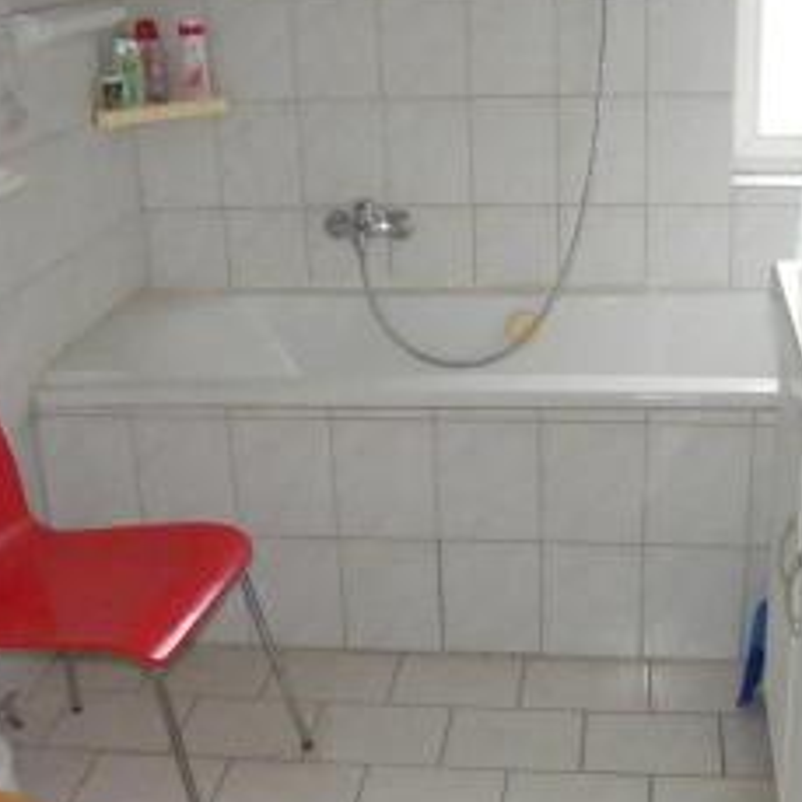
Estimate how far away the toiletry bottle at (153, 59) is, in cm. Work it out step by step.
Edge pixels: (146, 17), (159, 103)
Real size ≈ 19.6 cm
Apparent size = √((159 − 146)² + (103 − 17)²) = 87 px
Focal length ≈ 1440 px
Depth = focal length × real size / apparent size = 1440 × 19.6 / 87 = 324.4 cm
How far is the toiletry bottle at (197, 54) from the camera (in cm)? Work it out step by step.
Edge pixels: (192, 17), (195, 101)
Real size ≈ 19.0 cm
Apparent size = √((195 − 192)² + (101 − 17)²) = 84 px
Depth = focal length × real size / apparent size = 1440 × 19.0 / 84 = 325.7 cm
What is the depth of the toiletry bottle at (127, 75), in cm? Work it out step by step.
Edge pixels: (123, 33), (137, 106)
Real size ≈ 16.1 cm
Apparent size = √((137 − 123)² + (106 − 33)²) = 74 px
Depth = focal length × real size / apparent size = 1440 × 16.1 / 74 = 313.3 cm
